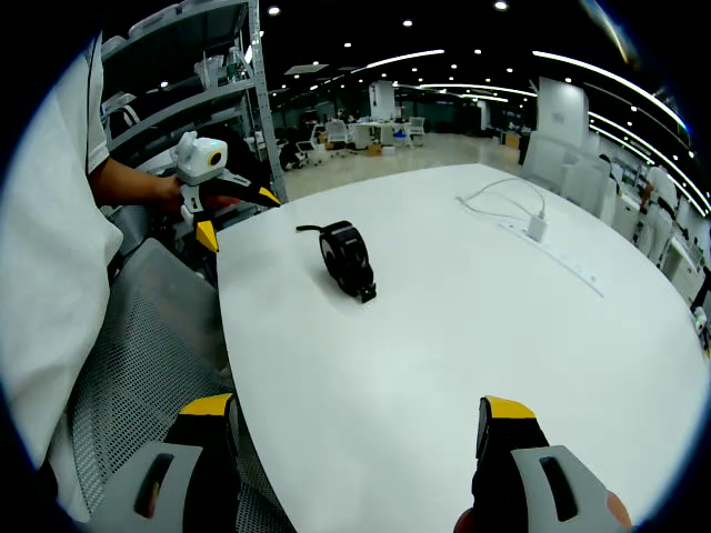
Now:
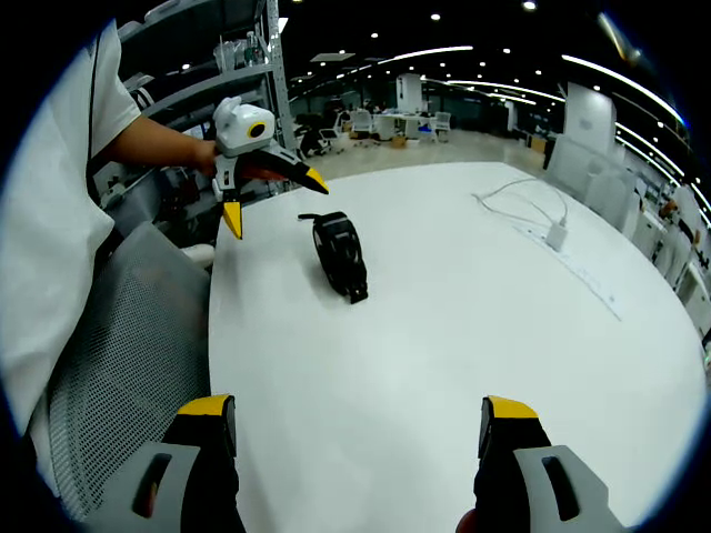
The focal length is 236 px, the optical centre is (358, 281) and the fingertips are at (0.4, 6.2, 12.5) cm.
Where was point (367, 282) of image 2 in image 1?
[374, 282]
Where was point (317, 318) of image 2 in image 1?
[328, 318]
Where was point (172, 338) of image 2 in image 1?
[188, 352]
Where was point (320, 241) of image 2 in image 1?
[330, 248]
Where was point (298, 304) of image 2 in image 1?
[309, 306]
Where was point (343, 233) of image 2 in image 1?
[352, 240]
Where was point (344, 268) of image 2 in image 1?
[353, 272]
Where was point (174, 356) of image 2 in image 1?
[194, 370]
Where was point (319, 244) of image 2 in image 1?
[327, 251]
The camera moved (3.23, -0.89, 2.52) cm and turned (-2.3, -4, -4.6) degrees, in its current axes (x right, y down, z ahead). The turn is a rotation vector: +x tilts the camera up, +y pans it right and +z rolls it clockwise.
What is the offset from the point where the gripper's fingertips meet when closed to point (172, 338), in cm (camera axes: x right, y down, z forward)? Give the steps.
In image 1: (188, 352)
Lens distortion: too large to triangulate
Depth by eye ≈ 22.0 cm
Right of the camera ≈ -23.2 cm
Down from the camera ≈ 7.0 cm
Offset = (right, down, depth) − fingertips = (-23.2, 7.0, 22.0) − (0.4, 6.2, 12.5) = (-23.6, 0.8, 9.5) cm
If I closed now, would that point be between the fingertips? no
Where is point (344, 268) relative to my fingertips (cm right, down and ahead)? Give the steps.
In image 1: (353, 272)
Lens distortion: small
With the camera's turn undone = (353, 272) rotated by (2.3, 4, 4.6) degrees = (371, 263)
Shift in x = 371 − 344 = 27 px
Pixels from centre = 371 − 358 = 13 px
Depth = (focal length × move right − pixels from centre × move ahead) ÷ shift = (236 × 3.23 − 13 × 2.52) ÷ 27 = (762.28 − 32.76) ÷ 27 = 729.52 ÷ 27 = 27.0 cm
Right of the camera = (x − centre x) × depth ÷ focal length = (344 − 358) × 27.0 ÷ 236 = -1.6 cm
Down from the camera = (y − centre y) × depth ÷ focal length = (268 − 281) × 27.0 ÷ 236 = -1.5 cm
Offset = (right, down, depth) − fingertips = (-1.6, -1.5, 27.0) − (0.4, 6.2, 12.5) = (-2.0, -7.7, 14.5) cm
If I closed now, would that point be between the fingertips? no
